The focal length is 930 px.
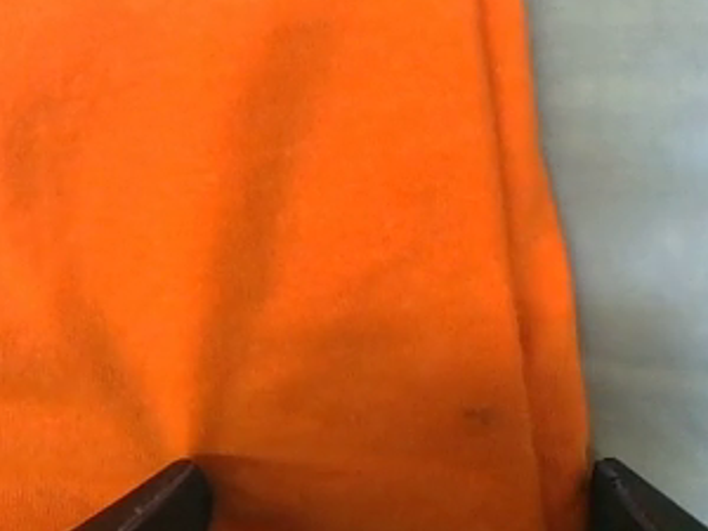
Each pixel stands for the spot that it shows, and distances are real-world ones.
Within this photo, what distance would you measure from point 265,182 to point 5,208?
1.69 inches

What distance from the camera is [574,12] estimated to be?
0.471 feet

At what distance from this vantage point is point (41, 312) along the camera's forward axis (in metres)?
0.154

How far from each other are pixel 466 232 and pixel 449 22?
32 millimetres

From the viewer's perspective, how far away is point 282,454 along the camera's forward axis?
0.148m

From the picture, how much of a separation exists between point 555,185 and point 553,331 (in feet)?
0.075

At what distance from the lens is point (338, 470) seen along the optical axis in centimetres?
14.6

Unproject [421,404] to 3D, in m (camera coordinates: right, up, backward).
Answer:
(0.011, -0.022, -0.144)

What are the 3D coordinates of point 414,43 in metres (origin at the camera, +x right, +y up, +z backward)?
(0.009, 0.033, -0.144)

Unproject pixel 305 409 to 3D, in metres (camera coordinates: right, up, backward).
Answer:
(-0.008, -0.023, -0.147)

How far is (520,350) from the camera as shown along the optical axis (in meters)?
0.142

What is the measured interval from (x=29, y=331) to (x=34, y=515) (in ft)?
0.101

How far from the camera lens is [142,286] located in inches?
5.96

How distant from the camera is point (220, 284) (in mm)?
149

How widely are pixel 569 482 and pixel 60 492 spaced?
84 mm

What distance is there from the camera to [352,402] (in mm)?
145

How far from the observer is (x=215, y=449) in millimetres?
150

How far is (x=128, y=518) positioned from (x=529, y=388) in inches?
2.48
